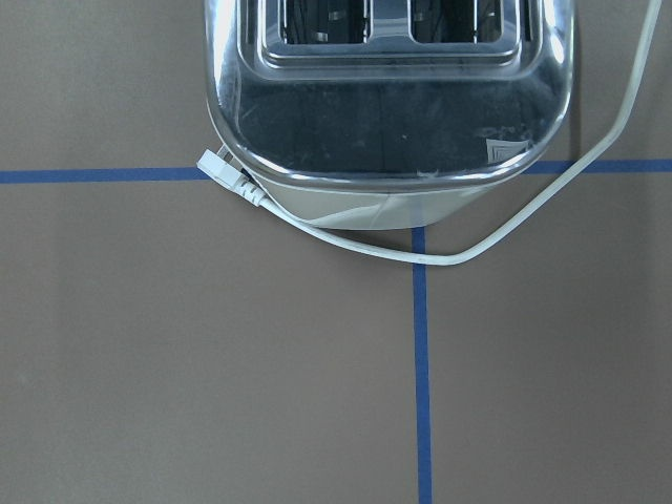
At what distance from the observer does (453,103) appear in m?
0.20

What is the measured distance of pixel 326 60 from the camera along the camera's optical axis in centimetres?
19.9

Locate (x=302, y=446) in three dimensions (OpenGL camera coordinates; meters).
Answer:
(-0.025, -0.147, -0.373)

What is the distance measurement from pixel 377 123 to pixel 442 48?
41 mm

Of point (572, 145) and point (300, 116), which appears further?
point (572, 145)

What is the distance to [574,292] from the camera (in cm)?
37.5

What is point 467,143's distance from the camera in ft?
0.64

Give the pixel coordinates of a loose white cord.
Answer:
[347, 245]

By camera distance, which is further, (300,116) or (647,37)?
(647,37)

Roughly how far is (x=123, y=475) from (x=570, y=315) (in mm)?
366

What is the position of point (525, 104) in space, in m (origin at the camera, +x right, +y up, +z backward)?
(0.076, 0.060, -0.196)

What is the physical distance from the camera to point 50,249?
38.6 cm

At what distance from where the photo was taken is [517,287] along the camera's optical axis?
376 mm

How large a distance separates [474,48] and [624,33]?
0.27 metres

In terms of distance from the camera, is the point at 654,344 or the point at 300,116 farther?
the point at 654,344

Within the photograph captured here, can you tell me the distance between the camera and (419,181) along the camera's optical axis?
0.20 meters

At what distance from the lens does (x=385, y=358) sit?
1.231ft

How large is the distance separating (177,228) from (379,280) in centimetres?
16.4
